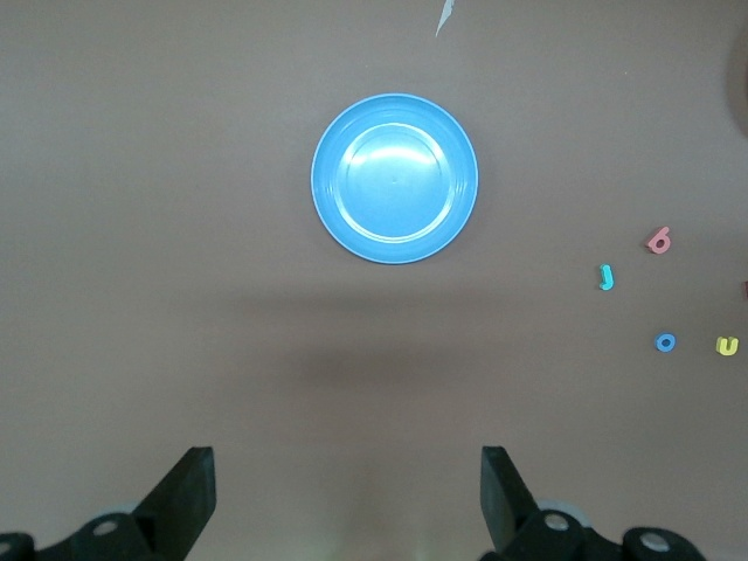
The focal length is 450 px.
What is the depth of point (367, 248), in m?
0.56
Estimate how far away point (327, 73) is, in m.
0.53
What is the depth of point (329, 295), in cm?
58.5
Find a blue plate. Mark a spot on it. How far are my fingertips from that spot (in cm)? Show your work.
Where the fingertips would meet: pixel (349, 456), depth ≈ 16.4 cm
Blue plate: pixel (393, 166), depth ≈ 55.1 cm
Ahead = object depth − fingertip depth = 55.1 − 16.4 = 38.7 cm
Right of the fingertips ≈ 2.9 cm
Down from the fingertips ≈ -20.7 cm
Distance = √(ahead² + right² + down²) = √(38.7² + 2.9² + (-20.7)²) = 44.0 cm
